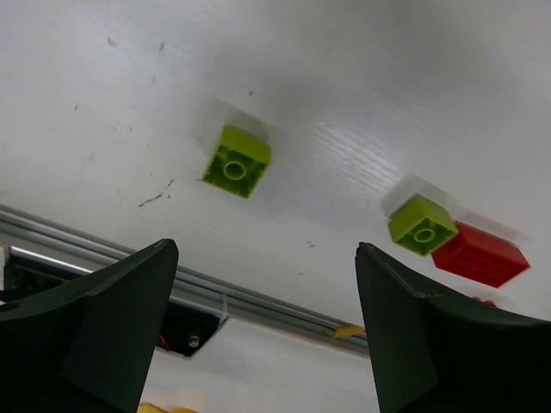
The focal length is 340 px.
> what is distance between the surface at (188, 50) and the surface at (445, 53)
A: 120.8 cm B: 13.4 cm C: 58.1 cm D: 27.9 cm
B
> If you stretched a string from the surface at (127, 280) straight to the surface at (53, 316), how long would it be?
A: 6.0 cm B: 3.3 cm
B
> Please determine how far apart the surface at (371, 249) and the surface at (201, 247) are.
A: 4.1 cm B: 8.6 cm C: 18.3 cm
C
